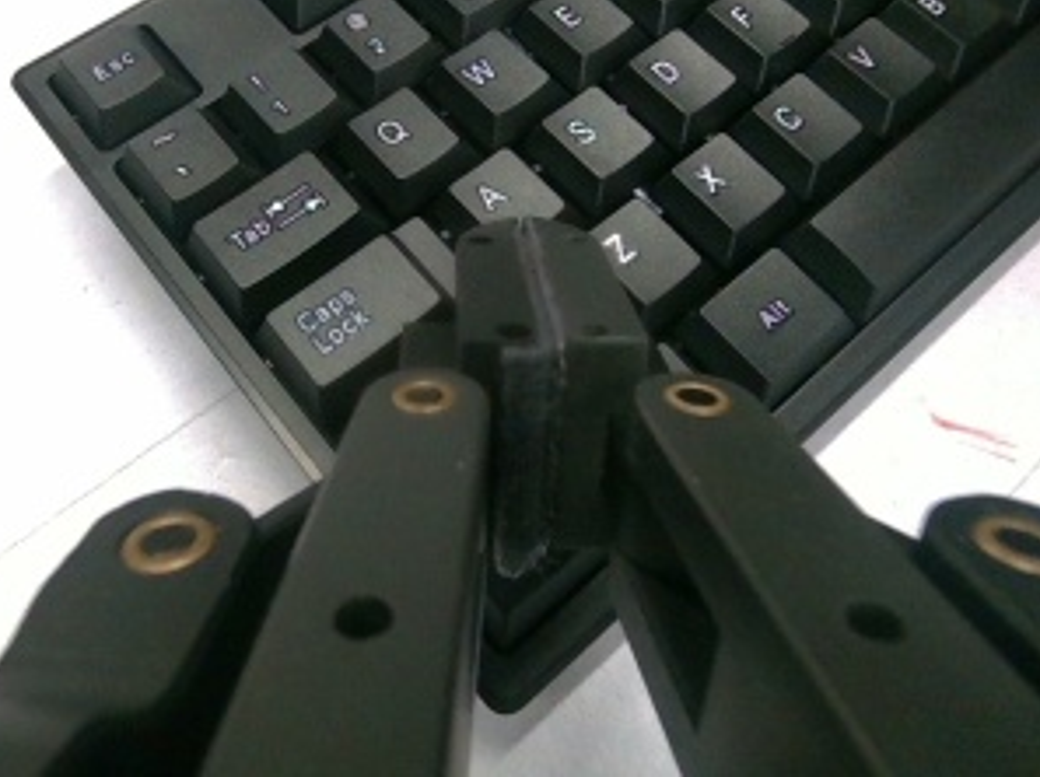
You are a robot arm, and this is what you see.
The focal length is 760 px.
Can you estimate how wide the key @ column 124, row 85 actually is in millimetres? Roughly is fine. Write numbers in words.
seventeen millimetres
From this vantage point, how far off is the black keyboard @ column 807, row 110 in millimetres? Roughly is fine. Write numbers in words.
one hundred twenty-one millimetres
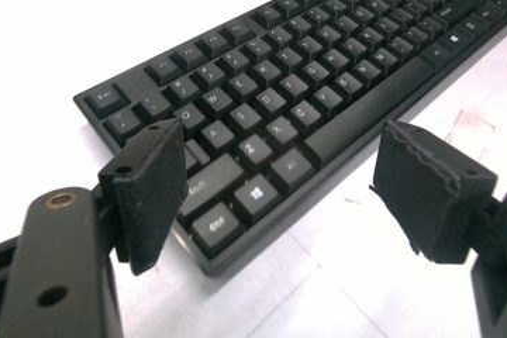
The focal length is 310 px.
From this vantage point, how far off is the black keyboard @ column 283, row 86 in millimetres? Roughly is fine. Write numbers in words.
one hundred seventy-nine millimetres
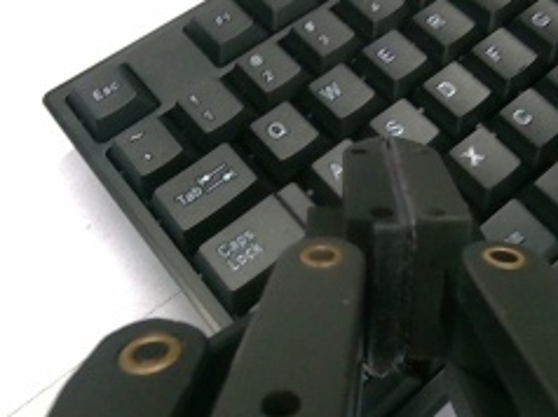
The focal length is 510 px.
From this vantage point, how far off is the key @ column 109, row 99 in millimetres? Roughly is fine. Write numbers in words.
one hundred thirty-one millimetres
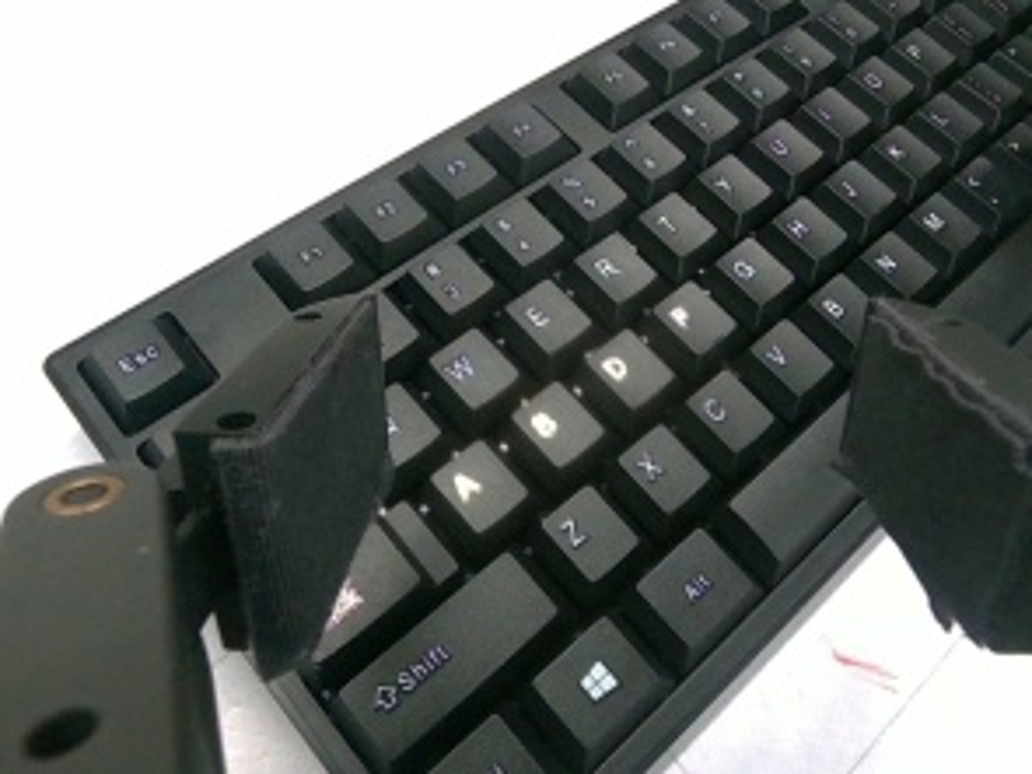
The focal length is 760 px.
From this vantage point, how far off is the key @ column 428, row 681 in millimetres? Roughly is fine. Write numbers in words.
one hundred twenty-two millimetres
